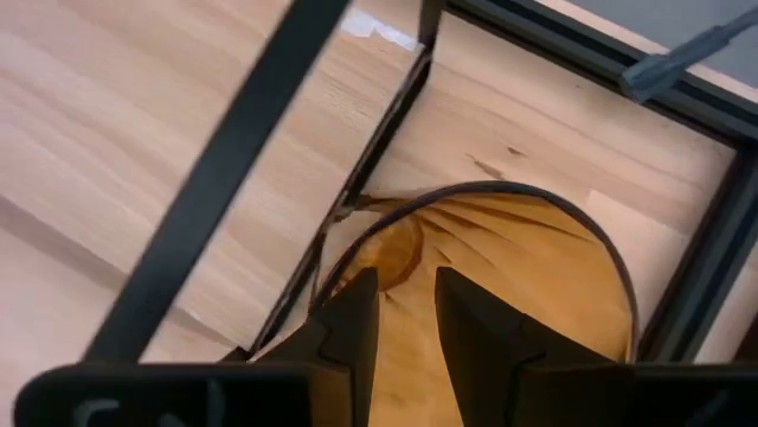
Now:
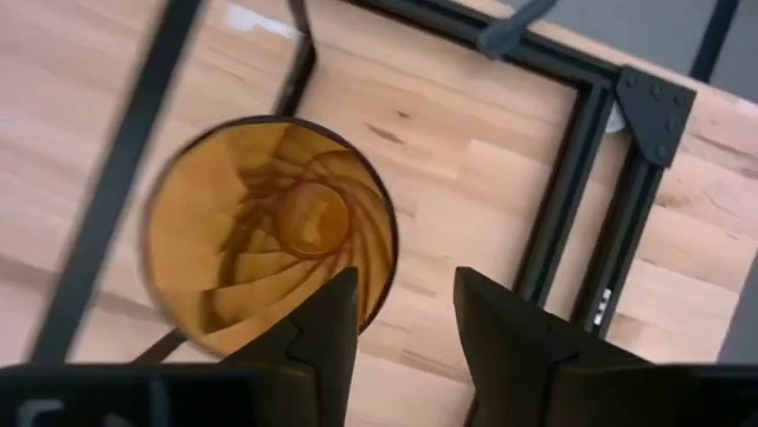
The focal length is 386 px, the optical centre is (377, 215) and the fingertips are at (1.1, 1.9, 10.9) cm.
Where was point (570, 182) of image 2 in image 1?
[719, 261]
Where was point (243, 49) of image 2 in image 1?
[356, 56]
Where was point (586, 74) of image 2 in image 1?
[755, 131]
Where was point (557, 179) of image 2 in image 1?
[699, 254]
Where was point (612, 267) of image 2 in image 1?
out of view
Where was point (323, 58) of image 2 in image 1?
[434, 78]
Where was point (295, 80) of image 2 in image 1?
[404, 96]
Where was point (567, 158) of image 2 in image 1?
[718, 230]
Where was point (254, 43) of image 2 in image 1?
[368, 51]
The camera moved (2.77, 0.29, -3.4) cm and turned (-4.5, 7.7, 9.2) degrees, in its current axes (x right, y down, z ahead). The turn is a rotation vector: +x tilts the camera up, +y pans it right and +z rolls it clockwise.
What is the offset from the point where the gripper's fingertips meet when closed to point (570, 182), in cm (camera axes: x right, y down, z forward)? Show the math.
Same point in image 1: (719, 261)
Lens distortion: small
Without the rotation = (719, 261) rotated by (4.5, -7.7, -9.2) degrees = (636, 182)
Shift in x = 636 − 570 = 66 px
Pixels from centre = 636 − 377 = 259 px
Depth = (focal length × move right − pixels from centre × move ahead) ÷ shift = (386 × 2.77 − 259 × (-3.4)) ÷ 66 = (1069.22 − (-880.6)) ÷ 66 = 1949.82 ÷ 66 = 29.5 cm
Right of the camera ≈ 14.9 cm
Down from the camera ≈ -2.6 cm
From the fingertips = (right, down, depth) − fingertips = (14.9, -2.6, 29.5) − (1.1, 1.9, 10.9) = (13.8, -4.5, 18.6) cm
Between the fingers? no
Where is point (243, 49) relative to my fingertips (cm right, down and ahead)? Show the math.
Same point in image 1: (356, 56)
Lens distortion: small
Without the rotation = (356, 56) rotated by (4.5, -7.7, -9.2) degrees = (272, 26)
Shift in x = 272 − 243 = 29 px
Pixels from centre = 272 − 377 = -105 px
Depth = (focal length × move right − pixels from centre × move ahead) ÷ shift = (386 × 2.77 − (-105) × (-3.4)) ÷ 29 = (1069.22 − 357) ÷ 29 = 712.22 ÷ 29 = 24.6 cm
Right of the camera = (x − centre x) × depth ÷ focal length = (243 − 377) × 24.6 ÷ 386 = -8.5 cm
Down from the camera = (y − centre y) × depth ÷ focal length = (49 − 215) × 24.6 ÷ 386 = -10.6 cm
From the fingertips = (right, down, depth) − fingertips = (-8.5, -10.6, 24.6) − (1.1, 1.9, 10.9) = (-9.6, -12.5, 13.7) cm
Between the fingers? no
